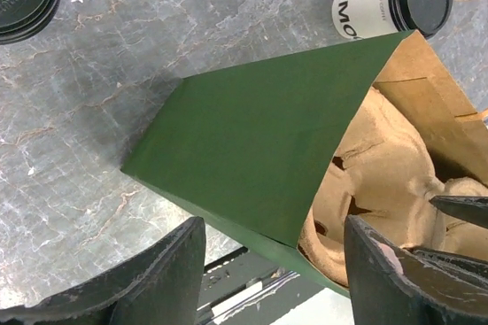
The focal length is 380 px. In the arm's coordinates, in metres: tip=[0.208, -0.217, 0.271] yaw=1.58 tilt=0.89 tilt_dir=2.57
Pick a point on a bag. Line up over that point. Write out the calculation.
Bag: pixel (234, 152)
Spot straight below the gripper: (266, 221)
Offset right in the picture ≈ 0.014 m (measured parallel to the ground, though from here the point appears left of the landing spot)
Offset up in the picture ≈ 0.022 m
Picture right, in the arm's axes = (cos(yaw), sin(yaw)) = (cos(1.58), sin(1.58)) = (-0.009, 1.000)
Picture up, in the arm's axes = (-sin(yaw), cos(yaw)) = (-1.000, -0.009)
Move = offset right × picture right + offset up × picture up = 0.014 × (-0.009, 1.000) + 0.022 × (-1.000, -0.009) = (-0.022, 0.014) m
Goal = tip + move = (0.208, -0.217) + (-0.022, 0.014) = (0.186, -0.203) m
Length of the move = √((-0.022)² + 0.014²) = 0.026 m
Already lined up (within 0.02 m)? 0.026 ≥ 0.02, so no
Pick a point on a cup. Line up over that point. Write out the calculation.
Cup: pixel (398, 0)
Spot straight below the gripper: (266, 221)
Offset right in the picture ≈ 0.248 m
Offset up in the picture ≈ 0.151 m
Picture right, in the arm's axes = (cos(yaw), sin(yaw)) = (cos(1.58), sin(1.58)) = (-0.009, 1.000)
Picture up, in the arm's axes = (-sin(yaw), cos(yaw)) = (-1.000, -0.009)
Move = offset right × picture right + offset up × picture up = 0.248 × (-0.009, 1.000) + 0.151 × (-1.000, -0.009) = (-0.153, 0.247) m
Goal = tip + move = (0.208, -0.217) + (-0.153, 0.247) = (0.055, 0.030) m
Length of the move = √((-0.153)² + 0.247²) = 0.291 m
Already lined up (within 0.02 m)? 0.291 ≥ 0.02, so no
